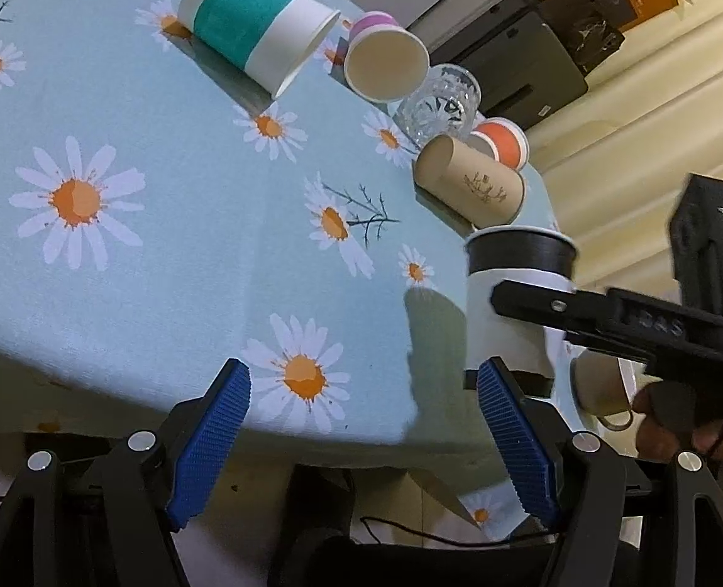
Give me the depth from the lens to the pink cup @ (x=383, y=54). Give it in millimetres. Roughly 289 millimetres.
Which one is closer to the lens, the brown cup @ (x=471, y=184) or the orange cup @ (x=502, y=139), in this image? Going with the brown cup.
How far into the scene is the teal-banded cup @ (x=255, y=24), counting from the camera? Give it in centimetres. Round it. It's 18 centimetres away.
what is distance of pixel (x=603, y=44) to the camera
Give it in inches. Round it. 37 inches, roughly.
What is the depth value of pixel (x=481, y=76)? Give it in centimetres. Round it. That's 110 centimetres.
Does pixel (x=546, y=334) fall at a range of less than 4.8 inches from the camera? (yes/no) no
